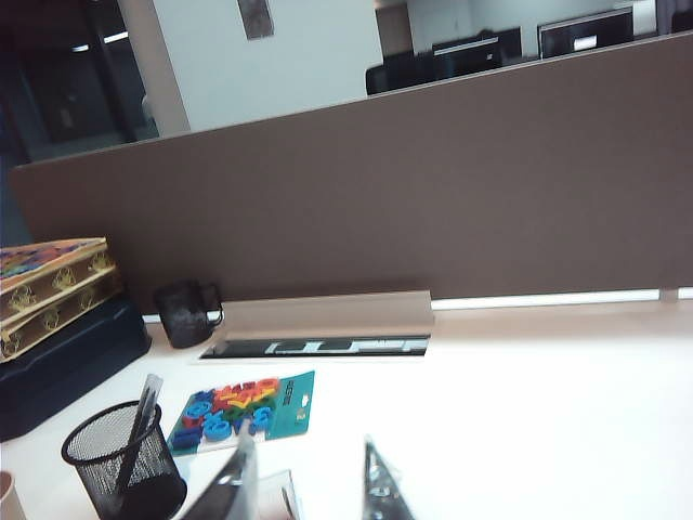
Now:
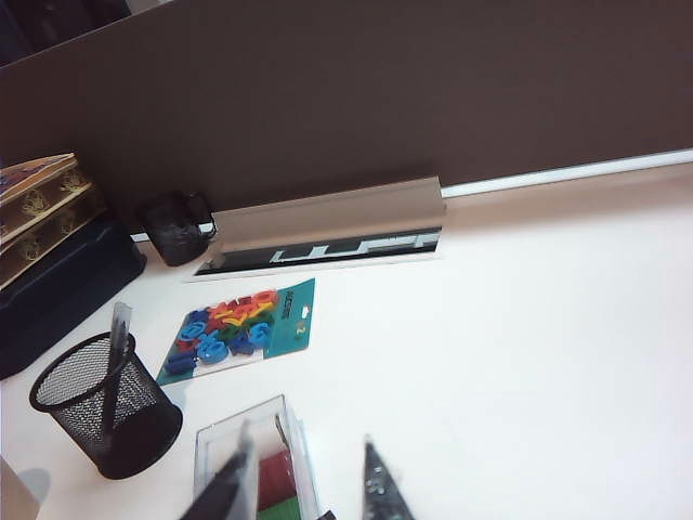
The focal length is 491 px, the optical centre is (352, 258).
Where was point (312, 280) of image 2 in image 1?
[312, 372]
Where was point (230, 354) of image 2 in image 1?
[233, 434]
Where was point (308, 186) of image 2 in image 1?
[313, 287]
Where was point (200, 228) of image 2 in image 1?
[208, 315]
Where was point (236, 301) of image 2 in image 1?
[240, 386]
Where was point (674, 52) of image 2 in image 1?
[626, 212]
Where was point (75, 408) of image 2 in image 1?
[98, 467]
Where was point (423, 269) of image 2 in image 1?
[412, 370]
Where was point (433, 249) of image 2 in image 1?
[422, 354]
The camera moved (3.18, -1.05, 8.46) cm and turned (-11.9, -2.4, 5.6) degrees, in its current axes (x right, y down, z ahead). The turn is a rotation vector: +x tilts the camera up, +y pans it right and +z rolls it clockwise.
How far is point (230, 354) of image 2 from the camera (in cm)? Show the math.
Same point in image 1: (233, 434)
Lens distortion: small
Without the rotation = (233, 434) rotated by (11.9, 2.4, -5.6) degrees = (272, 334)
Shift in x = 272 − 230 = 42 px
Pixels from centre = 272 − 352 = -80 px
Depth = (focal length × move right − pixels from centre × move ahead) / shift = (491 × 3.18 − (-80) × 8.46) / 42 = (1561.38 − (-676.8)) / 42 = 2238.18 / 42 = 53.3 cm
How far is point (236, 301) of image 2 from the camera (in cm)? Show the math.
Same point in image 1: (240, 386)
Lens distortion: small
Without the rotation = (240, 386) rotated by (11.9, 2.4, -5.6) degrees = (272, 290)
Shift in x = 272 − 236 = 36 px
Pixels from centre = 272 − 352 = -80 px
Depth = (focal length × move right − pixels from centre × move ahead) / shift = (491 × 3.18 − (-80) × 8.46) / 36 = (1561.38 − (-676.8)) / 36 = 2238.18 / 36 = 62.2 cm
